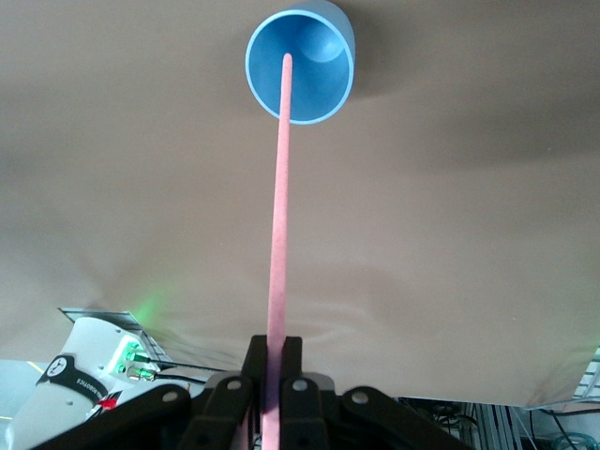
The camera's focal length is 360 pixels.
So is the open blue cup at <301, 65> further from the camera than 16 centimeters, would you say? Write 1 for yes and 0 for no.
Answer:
1
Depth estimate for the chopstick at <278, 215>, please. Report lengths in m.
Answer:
Somewhere near 0.175 meters.
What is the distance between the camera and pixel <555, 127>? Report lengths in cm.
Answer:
34.4 centimeters or so.
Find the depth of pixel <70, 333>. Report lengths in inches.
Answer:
Pixel <70, 333> sits about 31.1 inches away.
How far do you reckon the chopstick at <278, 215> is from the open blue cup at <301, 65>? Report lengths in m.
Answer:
It's about 0.211 meters.
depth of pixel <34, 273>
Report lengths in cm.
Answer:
About 71.4 centimeters.
